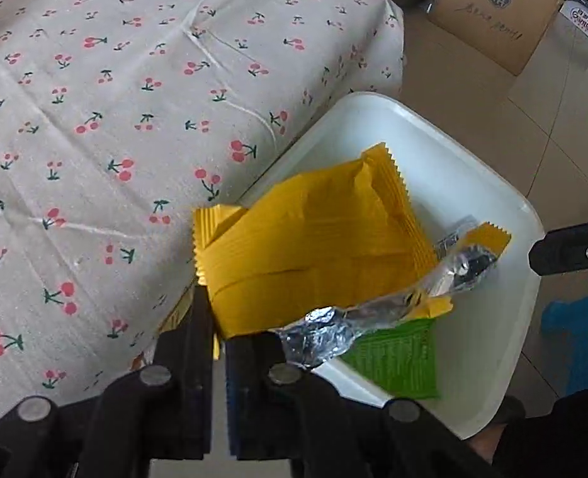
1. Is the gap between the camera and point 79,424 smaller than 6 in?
yes
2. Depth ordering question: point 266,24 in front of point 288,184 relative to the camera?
no
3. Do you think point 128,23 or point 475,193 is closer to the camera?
point 128,23
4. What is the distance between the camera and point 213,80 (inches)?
approximately 8.7 in
